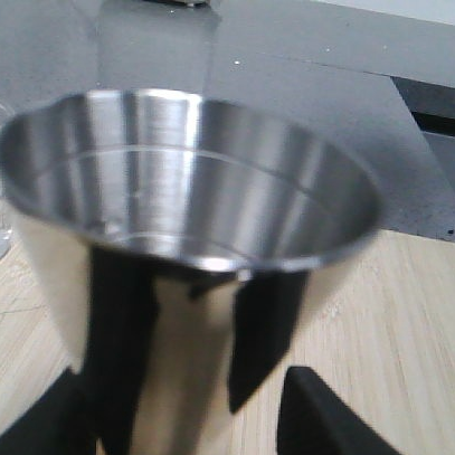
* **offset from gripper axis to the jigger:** Left 0.0 centimeters, up 4.0 centimeters
